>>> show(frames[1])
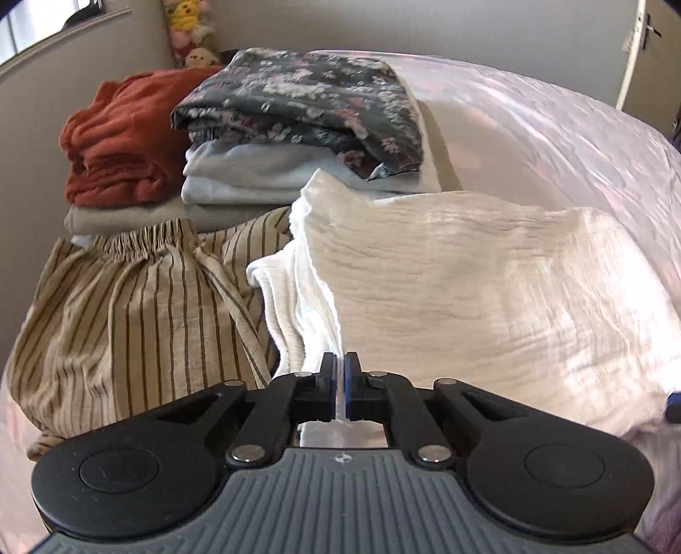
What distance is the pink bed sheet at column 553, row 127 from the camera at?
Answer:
~51.9 cm
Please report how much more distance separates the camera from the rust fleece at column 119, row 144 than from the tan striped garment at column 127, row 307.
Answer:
~7.2 cm
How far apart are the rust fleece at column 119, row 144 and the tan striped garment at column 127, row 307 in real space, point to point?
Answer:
~20.7 cm
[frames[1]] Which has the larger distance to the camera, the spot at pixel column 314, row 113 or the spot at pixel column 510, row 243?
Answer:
the spot at pixel column 510, row 243
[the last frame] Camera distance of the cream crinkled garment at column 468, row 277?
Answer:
~23.7 cm
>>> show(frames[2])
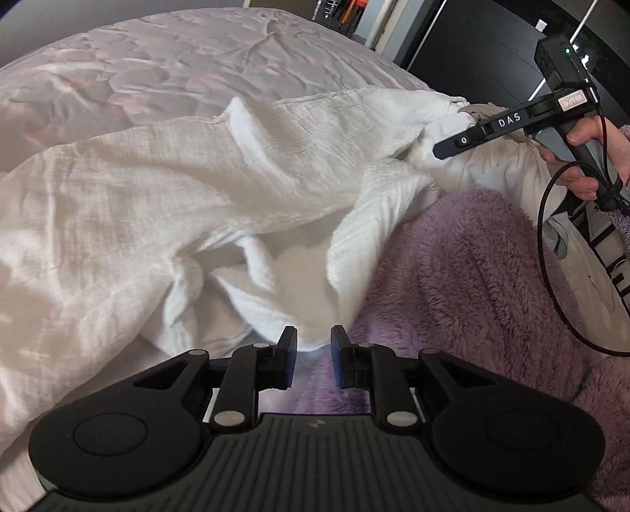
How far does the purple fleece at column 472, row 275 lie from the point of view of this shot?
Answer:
~18.2 cm
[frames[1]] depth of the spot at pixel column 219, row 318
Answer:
~20.6 cm
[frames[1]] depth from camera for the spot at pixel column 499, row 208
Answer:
~26.5 cm
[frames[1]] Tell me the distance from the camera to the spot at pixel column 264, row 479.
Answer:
~5.1 cm
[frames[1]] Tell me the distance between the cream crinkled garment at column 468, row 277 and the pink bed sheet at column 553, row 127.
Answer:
~57.5 cm
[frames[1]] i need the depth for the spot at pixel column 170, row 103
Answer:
~28.8 cm
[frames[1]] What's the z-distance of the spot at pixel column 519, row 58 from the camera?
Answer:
~120.1 cm
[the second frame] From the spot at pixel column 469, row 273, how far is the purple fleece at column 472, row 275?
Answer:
~0.3 cm
